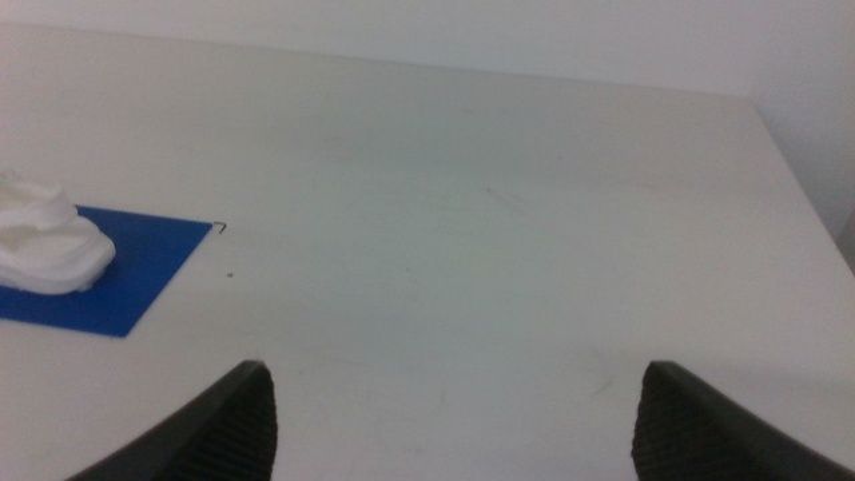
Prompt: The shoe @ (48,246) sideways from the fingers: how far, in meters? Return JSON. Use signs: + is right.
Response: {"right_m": -0.206}

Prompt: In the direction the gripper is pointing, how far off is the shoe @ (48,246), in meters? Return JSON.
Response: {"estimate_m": 0.197}

